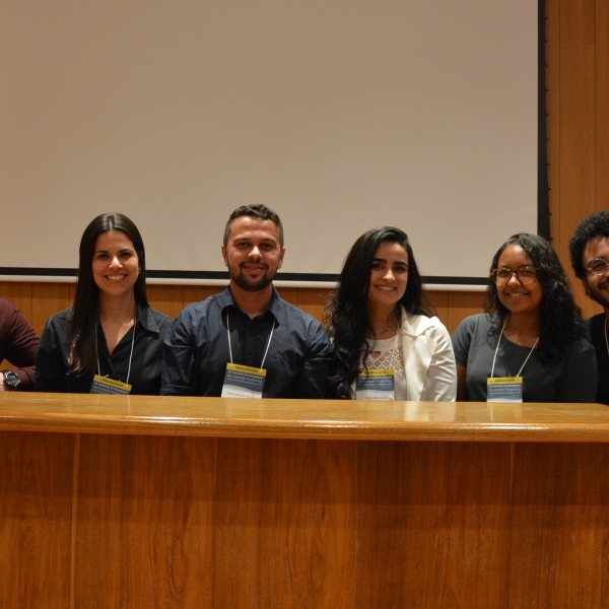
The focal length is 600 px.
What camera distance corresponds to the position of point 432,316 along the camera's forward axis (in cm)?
228

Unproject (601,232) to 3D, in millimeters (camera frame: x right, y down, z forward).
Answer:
(1171, -282, 2383)

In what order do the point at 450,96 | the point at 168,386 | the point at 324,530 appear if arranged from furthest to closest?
1. the point at 450,96
2. the point at 168,386
3. the point at 324,530

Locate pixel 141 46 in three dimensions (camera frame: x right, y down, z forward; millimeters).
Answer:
(-934, -1481, 3465)

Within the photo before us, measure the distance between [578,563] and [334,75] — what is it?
289cm

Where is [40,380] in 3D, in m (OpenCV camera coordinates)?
(-0.97, 0.28, 2.22)

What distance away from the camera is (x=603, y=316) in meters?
2.43

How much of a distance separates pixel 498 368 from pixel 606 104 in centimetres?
220

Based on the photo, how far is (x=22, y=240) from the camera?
139 inches

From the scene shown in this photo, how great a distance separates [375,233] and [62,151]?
2.20 m

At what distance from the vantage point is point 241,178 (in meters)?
3.49

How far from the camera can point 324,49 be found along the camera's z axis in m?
3.44

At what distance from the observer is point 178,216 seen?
137 inches

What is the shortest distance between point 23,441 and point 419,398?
4.24ft

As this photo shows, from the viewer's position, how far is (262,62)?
3.46 meters

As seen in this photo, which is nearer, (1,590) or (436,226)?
(1,590)

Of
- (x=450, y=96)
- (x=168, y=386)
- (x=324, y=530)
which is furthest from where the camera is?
(x=450, y=96)

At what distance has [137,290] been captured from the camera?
91.9 inches

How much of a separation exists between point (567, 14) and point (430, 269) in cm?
168

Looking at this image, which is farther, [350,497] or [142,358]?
[142,358]

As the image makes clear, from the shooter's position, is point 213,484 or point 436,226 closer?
point 213,484

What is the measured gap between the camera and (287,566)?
1.26 metres

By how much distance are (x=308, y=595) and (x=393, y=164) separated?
265 cm
